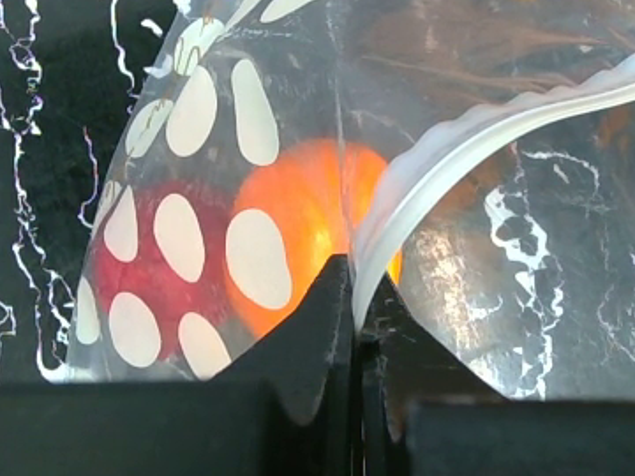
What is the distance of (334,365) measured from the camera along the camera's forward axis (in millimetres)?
90

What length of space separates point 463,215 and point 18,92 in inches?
8.61

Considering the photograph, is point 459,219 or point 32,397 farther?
point 459,219

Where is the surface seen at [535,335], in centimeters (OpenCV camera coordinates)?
(10.4, 4.7, 32.4)

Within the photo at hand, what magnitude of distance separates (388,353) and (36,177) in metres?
0.28

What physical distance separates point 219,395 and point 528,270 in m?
0.31

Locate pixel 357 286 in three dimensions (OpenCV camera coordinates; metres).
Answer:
(0.007, 0.009, 0.128)

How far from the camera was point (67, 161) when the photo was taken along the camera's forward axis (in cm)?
33.0

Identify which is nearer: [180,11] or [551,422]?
[551,422]

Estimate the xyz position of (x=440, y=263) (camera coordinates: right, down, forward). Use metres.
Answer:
(0.058, 0.012, 0.325)

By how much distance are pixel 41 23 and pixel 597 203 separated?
28.0cm

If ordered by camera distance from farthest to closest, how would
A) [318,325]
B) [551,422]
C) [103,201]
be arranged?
[103,201] → [318,325] → [551,422]

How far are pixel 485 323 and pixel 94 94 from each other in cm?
21.5

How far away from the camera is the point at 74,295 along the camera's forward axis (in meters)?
0.33

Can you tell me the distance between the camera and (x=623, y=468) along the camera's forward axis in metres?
0.03

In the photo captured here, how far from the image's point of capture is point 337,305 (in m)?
0.12

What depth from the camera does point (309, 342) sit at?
0.10 metres

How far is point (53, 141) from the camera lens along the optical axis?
33.0 cm

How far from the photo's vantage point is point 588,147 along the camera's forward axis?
12.61 inches

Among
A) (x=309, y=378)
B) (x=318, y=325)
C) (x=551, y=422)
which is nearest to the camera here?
(x=551, y=422)

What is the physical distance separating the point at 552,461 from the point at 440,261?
0.970 feet

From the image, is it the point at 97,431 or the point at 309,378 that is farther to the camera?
the point at 309,378

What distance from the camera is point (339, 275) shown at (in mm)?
134
